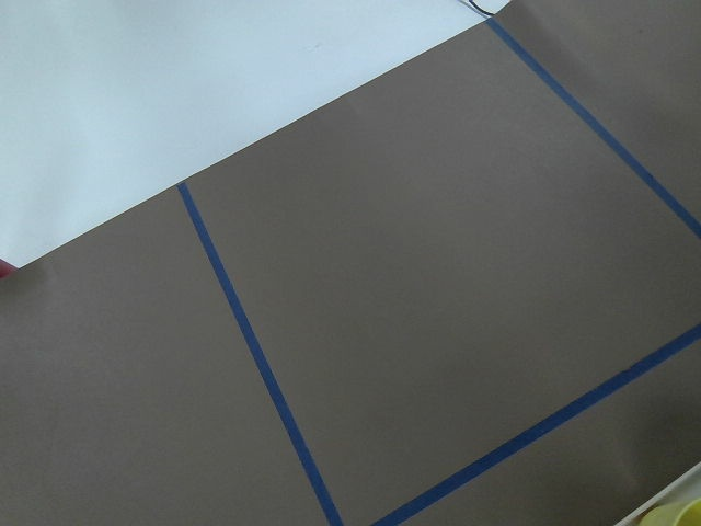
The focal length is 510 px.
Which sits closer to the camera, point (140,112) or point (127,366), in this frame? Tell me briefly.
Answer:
That's point (127,366).
